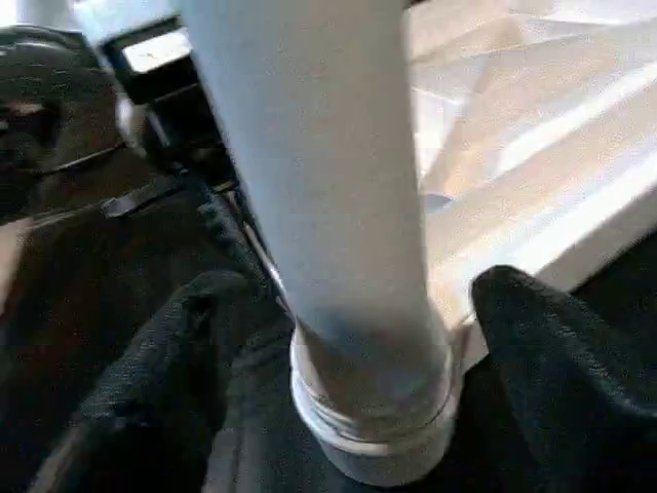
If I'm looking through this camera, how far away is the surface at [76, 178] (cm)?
Approximately 37.8 cm.
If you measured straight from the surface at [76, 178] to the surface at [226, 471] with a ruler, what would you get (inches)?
approx 13.0 in
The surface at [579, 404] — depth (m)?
0.062 m.
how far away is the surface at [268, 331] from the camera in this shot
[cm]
About 21.2 cm from the camera.
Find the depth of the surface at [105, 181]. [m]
0.364 m, roughly.
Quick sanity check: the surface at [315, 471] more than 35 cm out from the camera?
no
